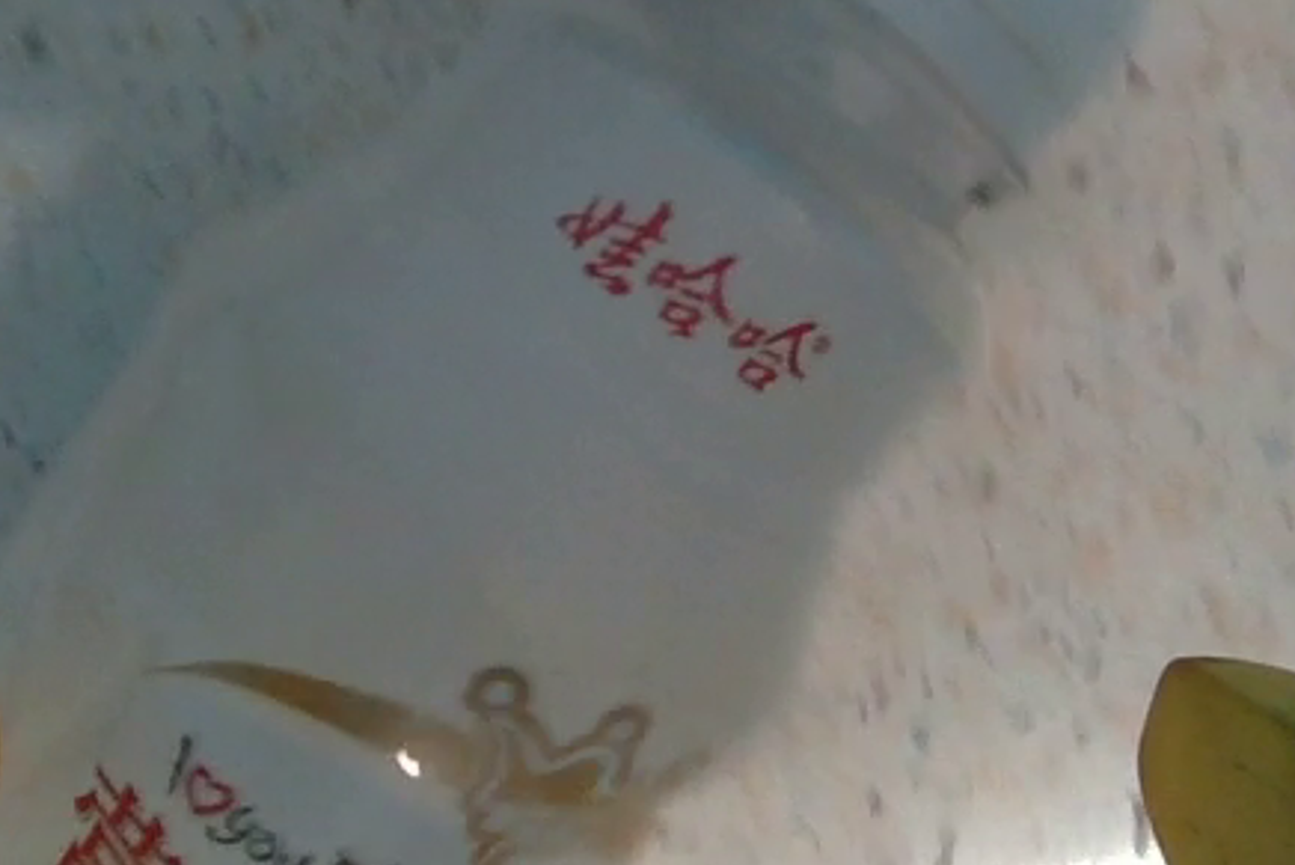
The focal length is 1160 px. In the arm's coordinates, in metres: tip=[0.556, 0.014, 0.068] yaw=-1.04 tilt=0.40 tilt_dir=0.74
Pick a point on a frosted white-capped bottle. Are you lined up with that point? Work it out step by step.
Frosted white-capped bottle: at (420, 560)
Going straight down, the gripper lands at: (603, 535)
Gap right in the image ~ -0.014 m
Gap up in the image ~ 0.009 m (measured parallel to the ground, though from here the point appears below the landing spot)
Image right, in the arm's axes = (cos(yaw), sin(yaw)) = (cos(-1.04), sin(-1.04)) = (0.506, -0.862)
Image up, in the arm's axes = (-sin(yaw), cos(yaw)) = (0.862, 0.506)
Move = gap right * image right + gap up * image up = -0.014 * (0.506, -0.862) + 0.009 * (0.862, 0.506) = (0.001, 0.017) m
Target = tip + move = (0.556, 0.014) + (0.001, 0.017) = (0.557, 0.031) m
Length of the move = sqrt(0.001**2 + 0.017**2) = 0.017 m
Lined up (within 0.02 m)? 0.017 < 0.02, so yes
